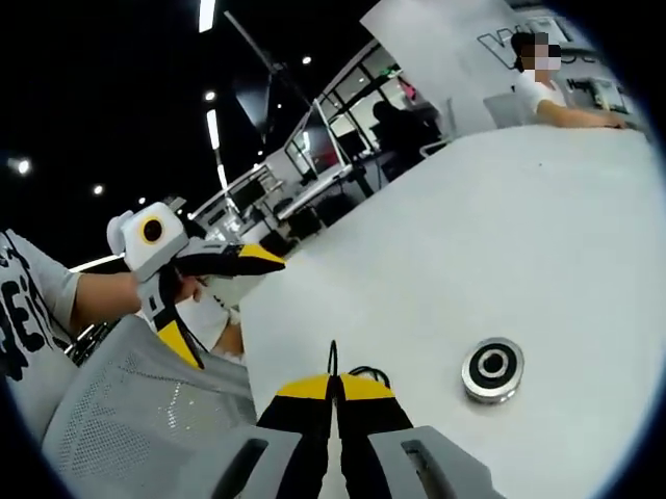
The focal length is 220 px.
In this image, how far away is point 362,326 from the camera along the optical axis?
0.714 feet

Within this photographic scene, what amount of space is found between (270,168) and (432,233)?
15.413 feet

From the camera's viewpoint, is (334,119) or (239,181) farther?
(239,181)

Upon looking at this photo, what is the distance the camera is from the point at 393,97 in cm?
249.4

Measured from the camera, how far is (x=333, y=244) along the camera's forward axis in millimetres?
466

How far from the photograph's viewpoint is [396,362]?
16.0 centimetres

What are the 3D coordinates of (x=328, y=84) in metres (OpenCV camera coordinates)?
(-0.124, -3.120, 2.894)

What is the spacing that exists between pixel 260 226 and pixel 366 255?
3228 mm

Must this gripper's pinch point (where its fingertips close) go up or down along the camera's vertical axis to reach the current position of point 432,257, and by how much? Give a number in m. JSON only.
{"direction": "up", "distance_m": 0.070}

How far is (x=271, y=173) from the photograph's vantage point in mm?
4271

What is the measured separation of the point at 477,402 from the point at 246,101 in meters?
1.01

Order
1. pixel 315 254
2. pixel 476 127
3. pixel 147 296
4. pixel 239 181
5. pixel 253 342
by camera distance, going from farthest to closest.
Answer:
1. pixel 239 181
2. pixel 476 127
3. pixel 315 254
4. pixel 253 342
5. pixel 147 296

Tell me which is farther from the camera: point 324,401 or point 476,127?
point 476,127

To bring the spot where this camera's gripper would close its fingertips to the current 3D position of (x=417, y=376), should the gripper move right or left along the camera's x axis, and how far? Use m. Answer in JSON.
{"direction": "right", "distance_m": 0.056}

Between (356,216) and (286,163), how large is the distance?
177.10 inches

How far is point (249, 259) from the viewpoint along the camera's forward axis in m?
0.20

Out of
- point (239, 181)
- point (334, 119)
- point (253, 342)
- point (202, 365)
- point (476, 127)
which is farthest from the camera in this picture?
point (239, 181)

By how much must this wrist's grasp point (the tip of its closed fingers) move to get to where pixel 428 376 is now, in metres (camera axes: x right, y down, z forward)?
(0.063, 0.020, 0.009)

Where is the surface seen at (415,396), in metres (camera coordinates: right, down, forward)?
(0.056, 0.093, 0.127)

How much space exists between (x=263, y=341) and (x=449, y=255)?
0.27 metres

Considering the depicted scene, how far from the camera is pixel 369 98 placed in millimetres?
2792

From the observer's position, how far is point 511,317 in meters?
0.13

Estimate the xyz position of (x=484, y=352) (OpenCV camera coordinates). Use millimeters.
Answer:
(91, 54, 104)

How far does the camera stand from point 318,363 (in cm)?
20.4

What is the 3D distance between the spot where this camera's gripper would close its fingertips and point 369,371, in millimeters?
55

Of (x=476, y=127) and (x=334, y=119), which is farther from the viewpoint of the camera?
(x=334, y=119)

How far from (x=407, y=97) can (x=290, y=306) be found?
8.592 ft
